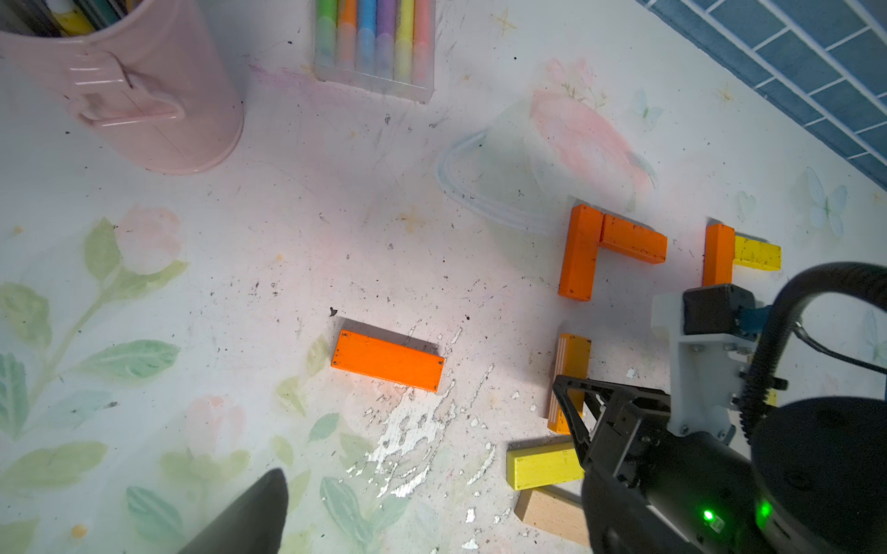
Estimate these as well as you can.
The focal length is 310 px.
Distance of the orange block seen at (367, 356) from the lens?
24.8 centimeters

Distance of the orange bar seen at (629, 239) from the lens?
33.2 centimeters

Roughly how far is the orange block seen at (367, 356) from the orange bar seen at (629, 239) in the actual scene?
29.3 centimeters

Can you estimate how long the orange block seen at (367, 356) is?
8.8 centimeters

